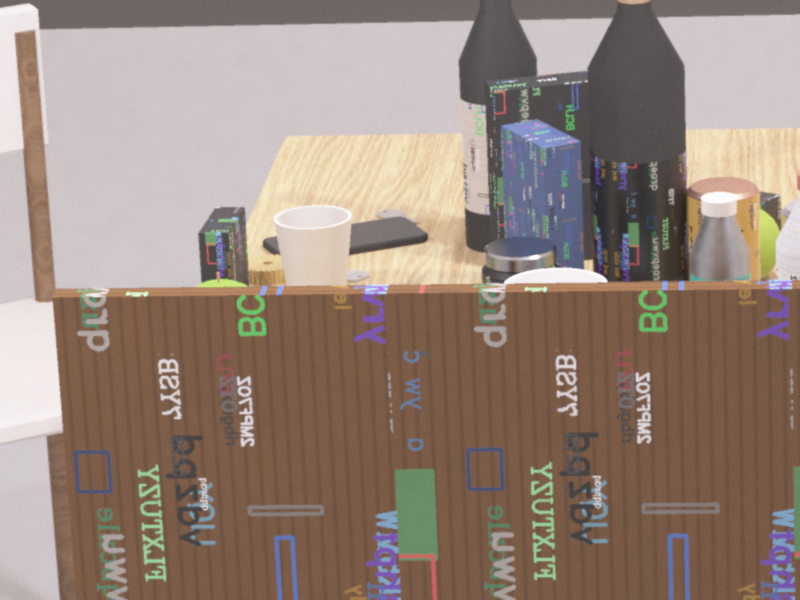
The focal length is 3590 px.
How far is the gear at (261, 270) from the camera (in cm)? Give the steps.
Actual size ~ 3.2 cm
Edge pixels: (249, 271), (282, 269)
Size in pixels = sqrt((282 - 249)**2 + (271 - 269)**2) = 33 px
Depth = focal length * actual size / size in pixels = 3590 * 3.2 / 33 = 348.1 cm
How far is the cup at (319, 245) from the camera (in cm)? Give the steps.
Actual size ~ 6.4 cm
Edge pixels: (279, 245), (348, 245)
Size in pixels = 348 - 279 = 69 px
Depth = focal length * actual size / size in pixels = 3590 * 6.4 / 69 = 333.0 cm
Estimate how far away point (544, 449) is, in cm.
269.8
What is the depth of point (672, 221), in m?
3.253
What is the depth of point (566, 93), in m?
3.405
